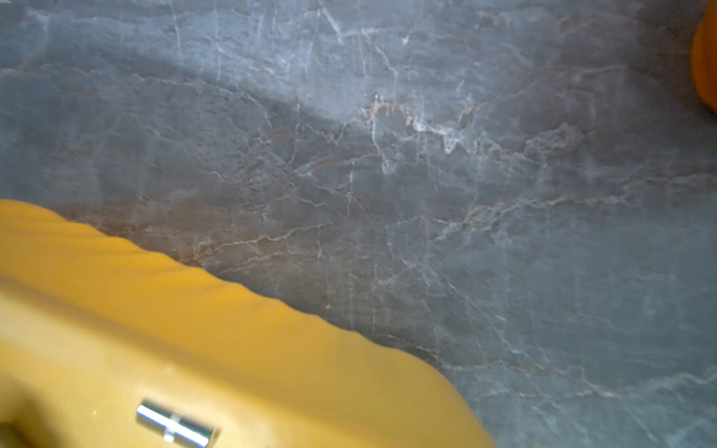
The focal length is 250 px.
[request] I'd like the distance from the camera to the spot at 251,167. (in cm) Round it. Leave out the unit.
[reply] 10
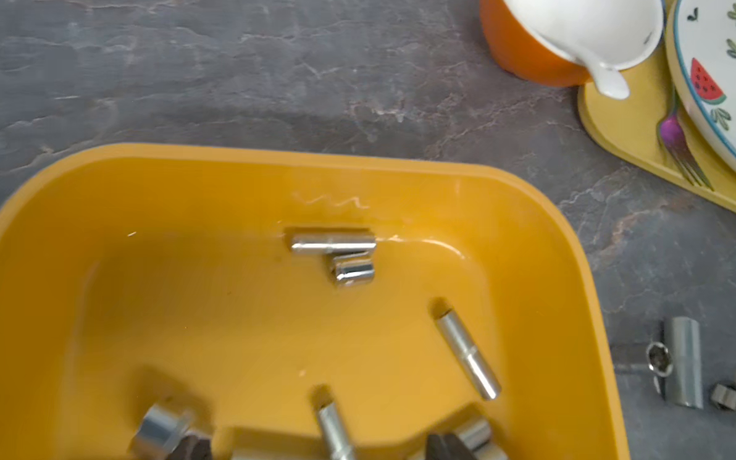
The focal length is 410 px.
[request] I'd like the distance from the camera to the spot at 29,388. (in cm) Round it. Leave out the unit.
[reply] 15
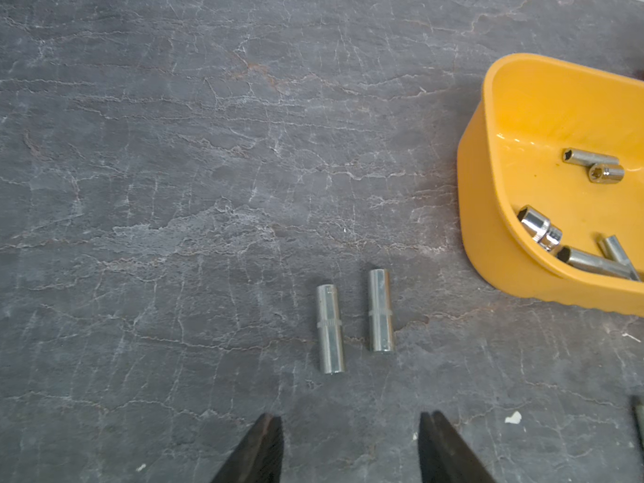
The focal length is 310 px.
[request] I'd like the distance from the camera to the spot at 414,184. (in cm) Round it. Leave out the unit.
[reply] 24
